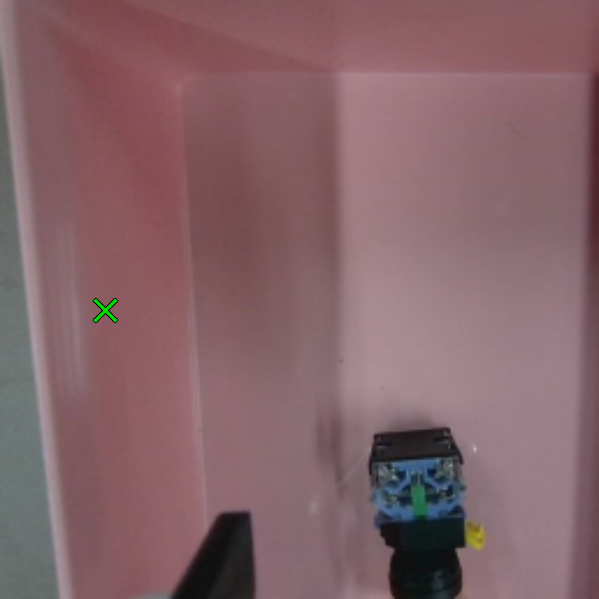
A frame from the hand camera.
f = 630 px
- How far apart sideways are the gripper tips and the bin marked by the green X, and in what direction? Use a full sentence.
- Relative to the jaws, the side-to-side position of the bin marked by the green X is 0.094 m left.
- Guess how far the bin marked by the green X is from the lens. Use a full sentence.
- The depth of the bin marked by the green X is 0.178 m.
